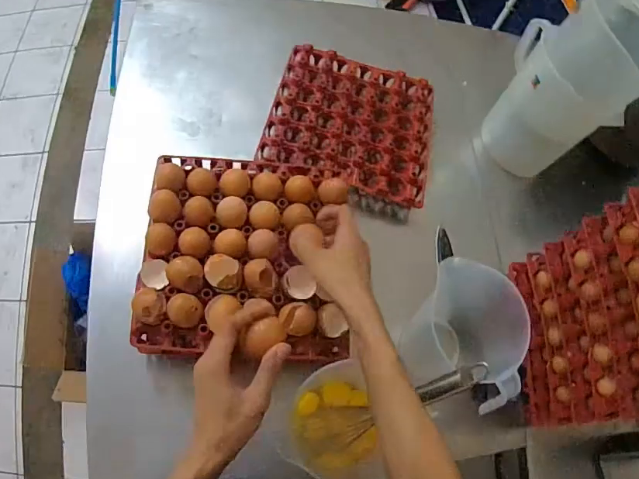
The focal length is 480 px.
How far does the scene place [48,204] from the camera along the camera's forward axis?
1.50 metres

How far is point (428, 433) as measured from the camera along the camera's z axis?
423 millimetres

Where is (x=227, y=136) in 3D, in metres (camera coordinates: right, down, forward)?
(-0.153, -0.172, 0.775)

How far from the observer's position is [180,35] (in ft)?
2.82

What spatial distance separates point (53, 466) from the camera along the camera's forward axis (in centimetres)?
119.0

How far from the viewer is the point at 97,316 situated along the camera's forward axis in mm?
639

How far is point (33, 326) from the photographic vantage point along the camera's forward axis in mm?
1351

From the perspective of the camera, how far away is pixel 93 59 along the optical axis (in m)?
1.70

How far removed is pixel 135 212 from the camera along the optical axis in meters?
0.69

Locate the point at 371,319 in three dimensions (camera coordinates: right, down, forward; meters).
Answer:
(0.052, 0.080, 0.472)

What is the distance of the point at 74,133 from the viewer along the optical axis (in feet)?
5.18

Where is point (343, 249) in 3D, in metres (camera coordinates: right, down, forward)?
(0.026, 0.011, 0.520)
